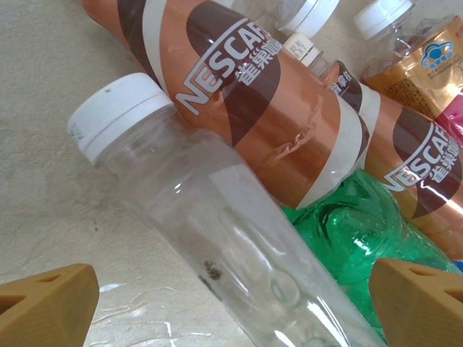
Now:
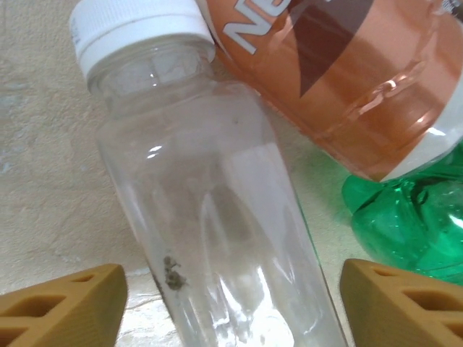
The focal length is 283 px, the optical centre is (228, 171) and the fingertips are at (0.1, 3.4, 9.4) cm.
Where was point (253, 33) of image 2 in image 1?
[197, 102]
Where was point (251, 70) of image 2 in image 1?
[196, 126]
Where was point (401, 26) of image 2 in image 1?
[298, 100]
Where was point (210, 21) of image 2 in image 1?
[166, 90]
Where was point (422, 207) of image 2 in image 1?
[326, 226]
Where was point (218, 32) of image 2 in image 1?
[172, 98]
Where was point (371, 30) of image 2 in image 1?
[279, 102]
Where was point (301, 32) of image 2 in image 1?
[231, 103]
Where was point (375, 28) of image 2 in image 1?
[281, 101]
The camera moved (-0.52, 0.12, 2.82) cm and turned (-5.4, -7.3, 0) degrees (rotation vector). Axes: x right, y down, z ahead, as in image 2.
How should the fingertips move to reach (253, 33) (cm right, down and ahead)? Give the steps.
Same point in image 1: (197, 102)
Lens distortion: small
With the camera's turn undone = (197, 102) rotated by (5.4, 7.3, 0) degrees = (233, 73)
Disparity in y = 73 - 33 = 40 px
Pixels from centre = 73 - 171 = -98 px
Depth = (focal length · move down - pixels from centre · move ahead) / disparity = (283 · 0.12 - (-98) · 2.82) / 40 = (33.96 - (-276.36)) / 40 = 310.32 / 40 = 7.8 cm
Right of the camera = (x - centre x) · depth / focal length = (253 - 228) · 7.8 / 283 = 0.7 cm
Down from the camera = (y - centre y) · depth / focal length = (33 - 171) · 7.8 / 283 = -3.8 cm
Offset = (right, down, depth) - fingertips = (0.7, -3.8, 7.8) - (0.1, 3.4, 9.4) = (0.6, -7.2, -1.6) cm
Between the fingers? no
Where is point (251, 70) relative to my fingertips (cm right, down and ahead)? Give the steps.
Same point in image 1: (196, 126)
Lens distortion: small
With the camera's turn undone = (196, 126) rotated by (5.4, 7.3, 0) degrees = (232, 98)
Disparity in y = 98 - 70 = 28 px
Pixels from centre = 98 - 171 = -73 px
Depth = (focal length · move down - pixels from centre · move ahead) / disparity = (283 · 0.12 - (-73) · 2.82) / 28 = (33.96 - (-205.86)) / 28 = 239.82 / 28 = 8.6 cm
Right of the camera = (x - centre x) · depth / focal length = (251 - 228) · 8.6 / 283 = 0.7 cm
Down from the camera = (y - centre y) · depth / focal length = (70 - 171) · 8.6 / 283 = -3.1 cm
Offset = (right, down, depth) - fingertips = (0.7, -3.1, 8.6) - (0.1, 3.4, 9.4) = (0.6, -6.5, -0.8) cm
Between the fingers? no
